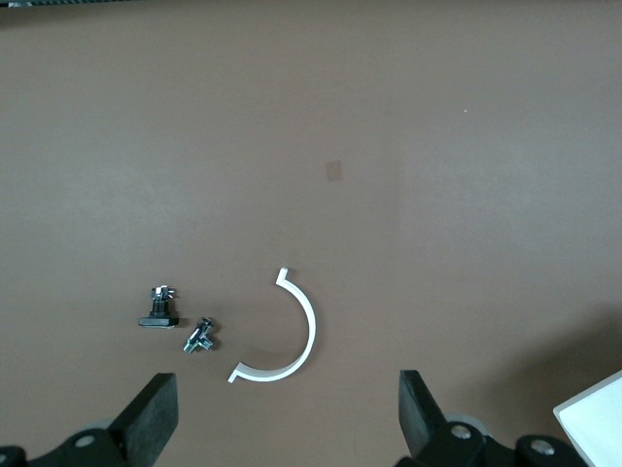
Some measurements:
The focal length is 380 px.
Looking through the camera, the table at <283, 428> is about 59.1 centimeters away.
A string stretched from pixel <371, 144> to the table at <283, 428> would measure 46.2 centimeters.
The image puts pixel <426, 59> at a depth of 55.9 centimeters.
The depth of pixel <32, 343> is 62.6 centimeters.
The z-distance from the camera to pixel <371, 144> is 56.9 centimeters.
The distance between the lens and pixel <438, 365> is 56.8 centimeters.
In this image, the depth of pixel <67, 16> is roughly 60.8 centimeters.
